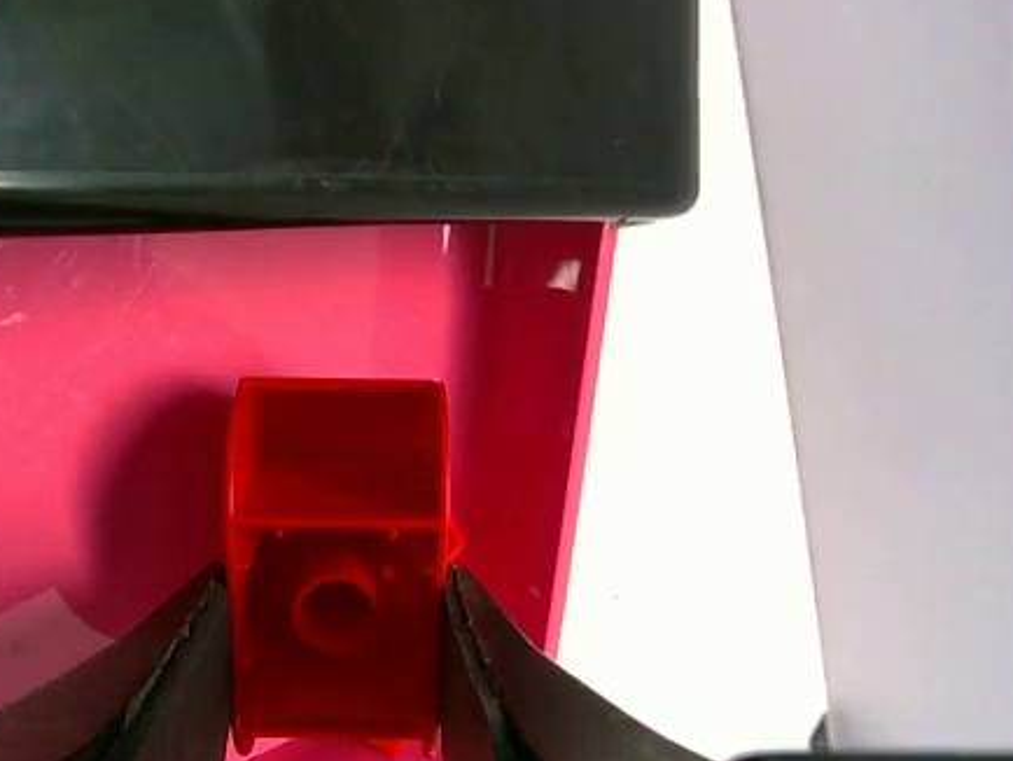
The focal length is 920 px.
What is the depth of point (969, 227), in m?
0.481
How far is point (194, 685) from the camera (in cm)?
9.4
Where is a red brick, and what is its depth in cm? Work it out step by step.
Location: (334, 472)
Edges: (339, 379), (339, 736)
Size in pixels = 736 - 379 = 357 px
Physical size ~ 5.4 cm
Depth = focal length * physical size / size in pixels = 920 * 5.4 / 357 = 13.9 cm
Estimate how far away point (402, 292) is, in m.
0.174
